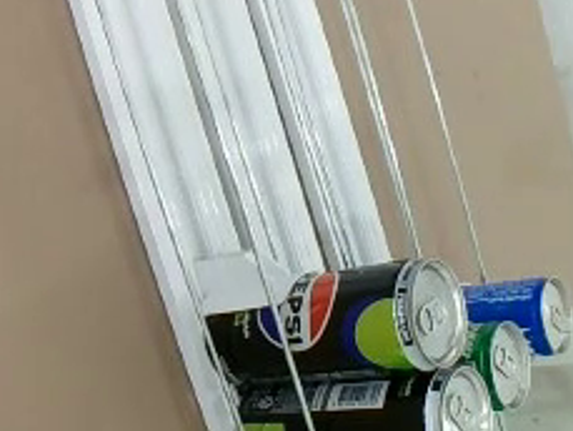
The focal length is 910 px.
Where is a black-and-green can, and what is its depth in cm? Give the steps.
Pixel: (391, 314)
Opposite edges: (333, 271), (340, 373)
Apparent size = √((340 - 333)² + (373 - 271)²) = 102 px
Real size ≈ 5.1 cm
Distance from the camera = focal length × real size / apparent size = 910 × 5.1 / 102 = 45.5 cm
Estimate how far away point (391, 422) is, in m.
0.444
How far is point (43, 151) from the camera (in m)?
0.421
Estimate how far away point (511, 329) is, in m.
0.517
